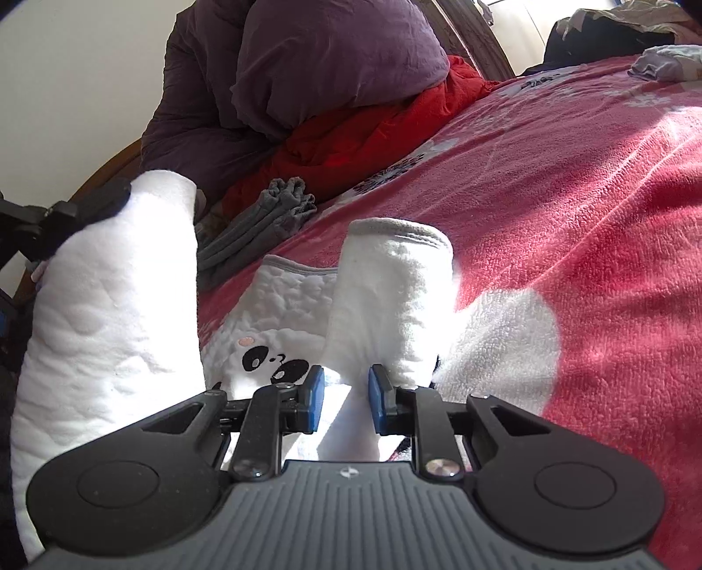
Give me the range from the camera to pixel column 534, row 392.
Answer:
10.8 cm
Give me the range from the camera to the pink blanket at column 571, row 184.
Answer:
17.7 cm
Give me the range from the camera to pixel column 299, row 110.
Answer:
52.6 cm
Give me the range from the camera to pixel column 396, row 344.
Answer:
13.6 cm
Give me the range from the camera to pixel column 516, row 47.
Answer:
202.7 cm
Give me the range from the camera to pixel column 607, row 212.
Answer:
13.6 cm
